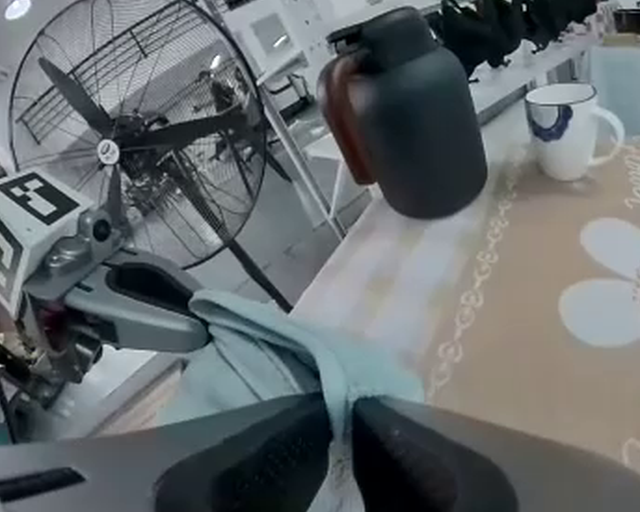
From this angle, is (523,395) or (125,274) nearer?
(523,395)

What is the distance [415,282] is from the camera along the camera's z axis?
259 mm

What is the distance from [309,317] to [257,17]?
6.625 metres

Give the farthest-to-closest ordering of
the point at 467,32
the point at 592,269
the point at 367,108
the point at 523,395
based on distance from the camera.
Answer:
the point at 467,32, the point at 367,108, the point at 592,269, the point at 523,395

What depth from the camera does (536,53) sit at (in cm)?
81.4

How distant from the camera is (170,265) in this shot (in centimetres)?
23.7

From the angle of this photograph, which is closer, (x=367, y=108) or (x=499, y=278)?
(x=499, y=278)

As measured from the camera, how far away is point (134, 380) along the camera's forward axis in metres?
1.322

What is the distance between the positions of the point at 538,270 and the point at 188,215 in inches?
33.57

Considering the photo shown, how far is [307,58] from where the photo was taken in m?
0.574

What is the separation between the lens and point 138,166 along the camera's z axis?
0.690 m

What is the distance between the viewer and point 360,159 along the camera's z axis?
241 millimetres

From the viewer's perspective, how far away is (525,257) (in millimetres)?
212

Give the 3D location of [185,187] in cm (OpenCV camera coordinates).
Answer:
(-39.6, -20.0, 77.1)

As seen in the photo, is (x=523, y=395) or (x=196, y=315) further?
(x=196, y=315)

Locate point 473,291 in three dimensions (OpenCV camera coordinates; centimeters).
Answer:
(13.1, 3.1, 21.9)

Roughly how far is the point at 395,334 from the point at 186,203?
762mm

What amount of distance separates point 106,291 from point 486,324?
0.280 metres

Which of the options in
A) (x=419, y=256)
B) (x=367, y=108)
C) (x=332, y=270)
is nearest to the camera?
(x=367, y=108)

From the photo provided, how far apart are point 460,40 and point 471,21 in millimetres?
65

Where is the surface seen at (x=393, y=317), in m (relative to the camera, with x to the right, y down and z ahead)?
(0.066, 0.056, 0.243)

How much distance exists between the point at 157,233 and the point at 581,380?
0.954 meters

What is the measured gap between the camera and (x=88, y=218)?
0.190 m
